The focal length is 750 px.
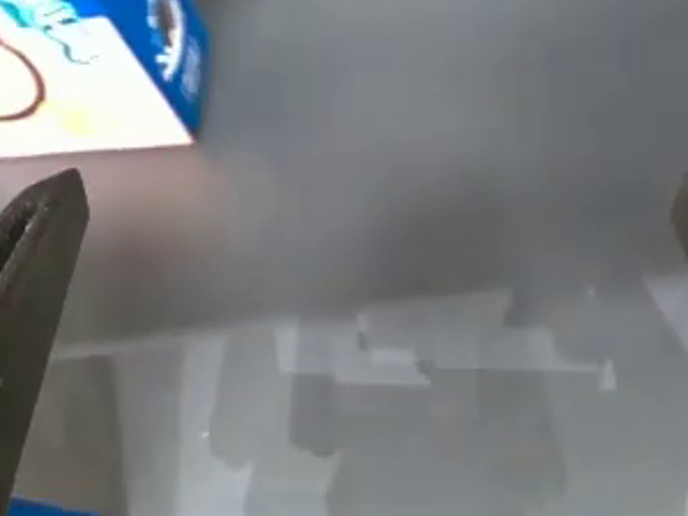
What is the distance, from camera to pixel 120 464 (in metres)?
0.230

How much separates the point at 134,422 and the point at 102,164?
100 millimetres

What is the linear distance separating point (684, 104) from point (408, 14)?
0.101 metres

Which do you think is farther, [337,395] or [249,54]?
[249,54]

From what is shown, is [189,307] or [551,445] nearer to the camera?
[551,445]

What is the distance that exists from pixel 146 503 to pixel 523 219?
5.61 inches

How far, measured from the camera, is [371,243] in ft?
0.797

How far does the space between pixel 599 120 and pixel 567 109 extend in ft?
0.036

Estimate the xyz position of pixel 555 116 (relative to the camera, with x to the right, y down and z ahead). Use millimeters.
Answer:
(70, -46, 247)

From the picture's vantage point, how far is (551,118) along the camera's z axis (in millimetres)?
247

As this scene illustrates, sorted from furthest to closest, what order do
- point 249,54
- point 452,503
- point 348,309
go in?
point 249,54, point 348,309, point 452,503

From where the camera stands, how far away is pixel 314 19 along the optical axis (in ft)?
0.939

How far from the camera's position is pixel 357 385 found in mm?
225

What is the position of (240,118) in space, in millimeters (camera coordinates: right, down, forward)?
(-37, -51, 274)

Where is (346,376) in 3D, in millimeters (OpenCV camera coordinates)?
(1, 35, 227)

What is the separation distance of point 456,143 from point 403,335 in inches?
2.67

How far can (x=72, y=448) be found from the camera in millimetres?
236

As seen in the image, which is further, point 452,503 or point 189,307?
point 189,307

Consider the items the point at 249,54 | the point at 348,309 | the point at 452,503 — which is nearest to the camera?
the point at 452,503

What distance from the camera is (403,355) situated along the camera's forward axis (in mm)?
226

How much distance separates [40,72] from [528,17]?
0.166 metres

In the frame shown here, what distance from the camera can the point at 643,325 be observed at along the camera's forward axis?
215 millimetres

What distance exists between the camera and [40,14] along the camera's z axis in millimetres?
209
